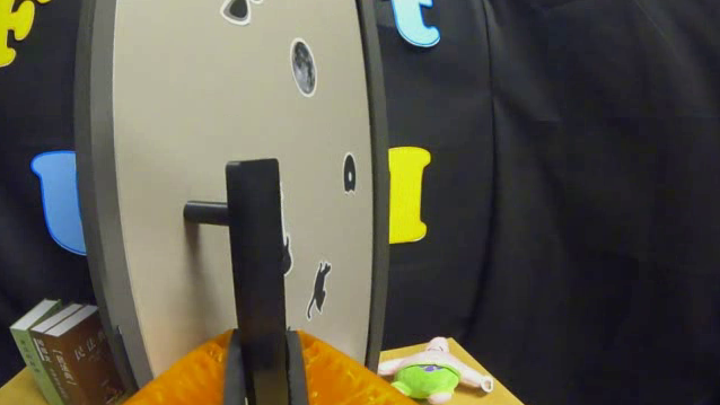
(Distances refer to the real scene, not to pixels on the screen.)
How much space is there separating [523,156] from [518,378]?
0.92 meters

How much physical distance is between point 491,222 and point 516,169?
227 millimetres

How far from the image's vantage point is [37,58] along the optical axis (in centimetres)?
61.9

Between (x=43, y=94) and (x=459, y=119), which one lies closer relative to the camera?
(x=43, y=94)

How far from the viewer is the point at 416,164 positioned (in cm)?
112.4

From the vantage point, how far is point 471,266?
1.27 meters

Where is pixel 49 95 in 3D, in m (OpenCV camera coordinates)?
(-0.769, -0.309, 0.653)

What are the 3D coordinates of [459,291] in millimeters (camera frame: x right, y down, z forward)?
(373, 365, 1278)

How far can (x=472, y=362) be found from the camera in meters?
0.87

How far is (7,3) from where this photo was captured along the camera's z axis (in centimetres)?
52.9

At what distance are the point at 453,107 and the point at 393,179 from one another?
1.095 feet

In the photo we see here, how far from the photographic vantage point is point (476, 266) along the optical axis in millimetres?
1276

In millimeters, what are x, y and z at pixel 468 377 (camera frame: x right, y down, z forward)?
(267, 440, 720)

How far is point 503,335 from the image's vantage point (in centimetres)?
124.4

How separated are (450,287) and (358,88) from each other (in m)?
1.04

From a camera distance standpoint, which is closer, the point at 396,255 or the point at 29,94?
the point at 29,94

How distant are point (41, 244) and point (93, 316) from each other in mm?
379

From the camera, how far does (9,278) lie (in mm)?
641

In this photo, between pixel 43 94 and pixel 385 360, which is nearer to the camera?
pixel 43 94

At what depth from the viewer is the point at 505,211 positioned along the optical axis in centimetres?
120.9

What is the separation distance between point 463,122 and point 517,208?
372 millimetres
